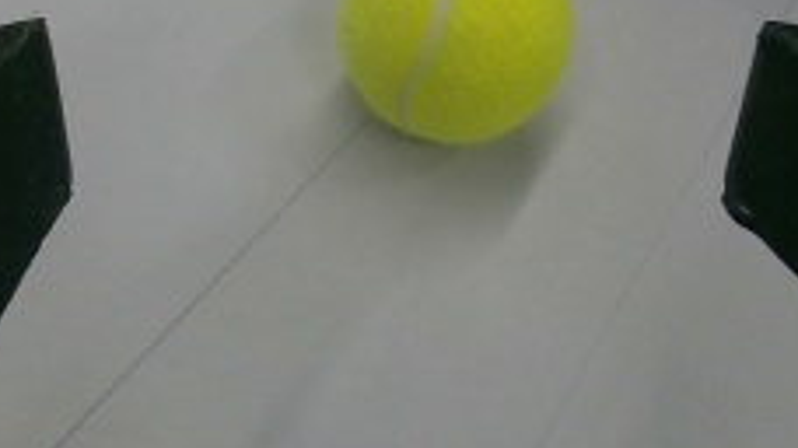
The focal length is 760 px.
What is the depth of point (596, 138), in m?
0.247
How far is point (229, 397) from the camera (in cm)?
18.8
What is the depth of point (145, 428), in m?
0.181
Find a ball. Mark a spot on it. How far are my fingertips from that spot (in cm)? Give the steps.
Where the fingertips would meet: at (383, 90), depth ~ 10.8 cm
Ball: at (456, 26), depth ~ 19.0 cm
Ahead = object depth - fingertip depth = 19.0 - 10.8 = 8.2 cm
Right of the fingertips ~ 2.2 cm
Down from the fingertips ~ -2.0 cm
Distance = sqrt(ahead**2 + right**2 + down**2) = sqrt(8.2**2 + 2.2**2 + (-2.0)**2) = 8.7 cm
